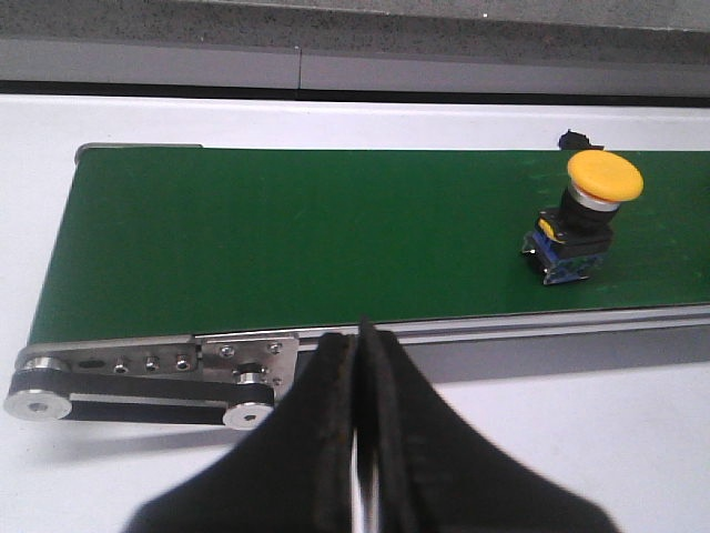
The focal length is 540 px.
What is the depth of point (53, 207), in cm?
41.0
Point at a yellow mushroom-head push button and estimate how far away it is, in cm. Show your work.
Position in the image: (568, 243)
Opposite edges: (543, 283), (617, 155)
Apparent span = sqrt((617 - 543)**2 + (283 - 155)**2) = 148 px
Actual span ~ 8.1 cm
Depth = focal length * actual span / apparent span = 540 * 8.1 / 148 = 29.6 cm
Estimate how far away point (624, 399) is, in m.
0.36
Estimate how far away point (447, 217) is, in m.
0.36
